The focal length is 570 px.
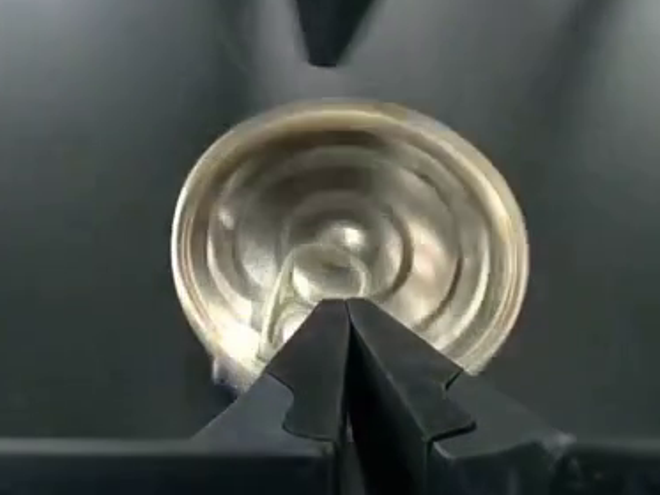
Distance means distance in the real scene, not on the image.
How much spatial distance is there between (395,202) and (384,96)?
0.360 feet

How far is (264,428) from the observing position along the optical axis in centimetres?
6.0

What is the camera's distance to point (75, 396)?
157 millimetres

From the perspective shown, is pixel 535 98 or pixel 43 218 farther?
pixel 535 98

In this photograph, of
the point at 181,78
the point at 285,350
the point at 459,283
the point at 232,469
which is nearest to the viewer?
the point at 232,469

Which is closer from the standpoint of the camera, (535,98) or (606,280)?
(606,280)

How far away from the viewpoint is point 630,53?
0.837 feet

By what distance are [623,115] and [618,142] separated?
0.052 ft

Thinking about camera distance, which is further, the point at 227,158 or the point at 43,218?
the point at 43,218

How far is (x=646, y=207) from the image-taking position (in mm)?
210

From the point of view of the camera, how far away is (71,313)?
17.2 cm

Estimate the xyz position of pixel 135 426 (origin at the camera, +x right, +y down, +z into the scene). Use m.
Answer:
(-0.053, 0.048, 0.153)

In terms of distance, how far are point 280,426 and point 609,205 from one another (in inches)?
7.25

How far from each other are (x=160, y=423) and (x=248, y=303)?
53mm

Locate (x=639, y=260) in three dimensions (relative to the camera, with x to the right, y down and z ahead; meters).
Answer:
(0.103, 0.004, 0.198)

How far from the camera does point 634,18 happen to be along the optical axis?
10.62 inches

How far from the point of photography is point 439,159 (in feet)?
0.446

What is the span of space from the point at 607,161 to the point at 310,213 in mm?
143

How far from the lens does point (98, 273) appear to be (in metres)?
0.180

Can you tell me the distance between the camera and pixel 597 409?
0.555 ft

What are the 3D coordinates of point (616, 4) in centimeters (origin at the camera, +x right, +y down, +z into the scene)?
(13.5, -11.5, 27.4)

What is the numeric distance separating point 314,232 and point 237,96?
0.116 meters

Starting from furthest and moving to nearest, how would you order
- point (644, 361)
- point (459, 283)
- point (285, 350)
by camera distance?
point (644, 361), point (459, 283), point (285, 350)
